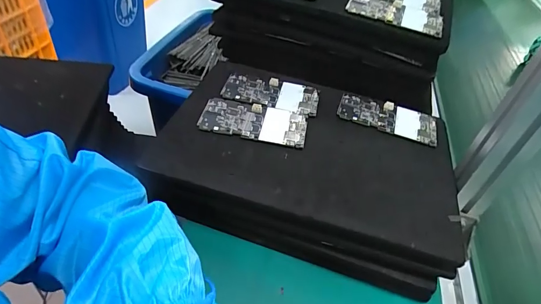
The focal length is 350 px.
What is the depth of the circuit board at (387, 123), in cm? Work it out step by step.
Edges: (339, 102), (436, 132)
True size ~ 13.8 cm
Apparent size = sqrt((436 - 339)**2 + (132 - 102)**2) = 102 px
Depth = focal length * true size / apparent size = 350 * 13.8 / 102 = 47.4 cm
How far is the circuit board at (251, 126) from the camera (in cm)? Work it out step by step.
Edges: (201, 113), (306, 132)
True size ~ 13.4 cm
Apparent size = sqrt((306 - 201)**2 + (132 - 113)**2) = 107 px
Depth = focal length * true size / apparent size = 350 * 13.4 / 107 = 43.8 cm
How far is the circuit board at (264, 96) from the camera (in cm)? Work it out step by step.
Edges: (225, 83), (318, 103)
True size ~ 13.3 cm
Apparent size = sqrt((318 - 225)**2 + (103 - 83)**2) = 95 px
Depth = focal length * true size / apparent size = 350 * 13.3 / 95 = 49.0 cm
